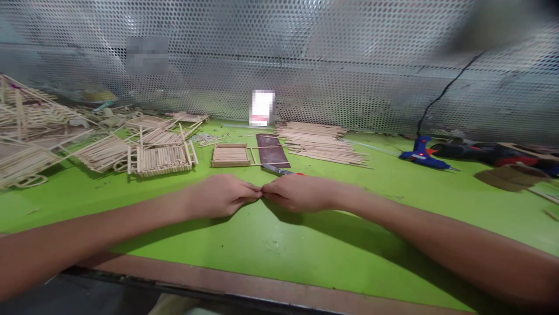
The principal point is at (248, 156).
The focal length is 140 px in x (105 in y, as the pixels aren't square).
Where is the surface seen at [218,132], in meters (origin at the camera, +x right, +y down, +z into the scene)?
(-0.108, -0.117, 0.498)

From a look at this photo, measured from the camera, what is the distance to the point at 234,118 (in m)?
0.61

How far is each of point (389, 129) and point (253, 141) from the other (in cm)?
58.7

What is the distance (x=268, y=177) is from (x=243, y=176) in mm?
60

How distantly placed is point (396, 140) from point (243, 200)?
70.7 cm

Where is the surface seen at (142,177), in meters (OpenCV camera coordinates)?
(-0.223, 0.057, 0.290)

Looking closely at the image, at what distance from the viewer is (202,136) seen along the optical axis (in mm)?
453

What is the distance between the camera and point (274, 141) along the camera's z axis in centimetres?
46.7

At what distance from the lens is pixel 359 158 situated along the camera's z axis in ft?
1.35

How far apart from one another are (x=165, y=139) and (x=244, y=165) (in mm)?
254

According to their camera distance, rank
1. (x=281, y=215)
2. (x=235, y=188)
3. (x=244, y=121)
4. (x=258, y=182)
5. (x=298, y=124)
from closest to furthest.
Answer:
(x=235, y=188)
(x=281, y=215)
(x=258, y=182)
(x=298, y=124)
(x=244, y=121)

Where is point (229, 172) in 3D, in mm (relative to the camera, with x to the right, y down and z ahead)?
(-46, 49, 333)

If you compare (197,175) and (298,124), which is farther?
(298,124)

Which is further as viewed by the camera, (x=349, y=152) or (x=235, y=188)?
(x=349, y=152)

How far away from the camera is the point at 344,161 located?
0.39m

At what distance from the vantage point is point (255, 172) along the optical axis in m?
0.34

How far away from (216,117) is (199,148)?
0.893 ft

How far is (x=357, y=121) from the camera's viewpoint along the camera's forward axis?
0.55m

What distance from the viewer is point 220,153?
38.0cm

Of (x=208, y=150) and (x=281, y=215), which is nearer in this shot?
(x=281, y=215)

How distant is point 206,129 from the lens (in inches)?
20.58

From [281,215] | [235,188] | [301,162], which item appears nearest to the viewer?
[235,188]

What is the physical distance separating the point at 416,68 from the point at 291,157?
0.48m
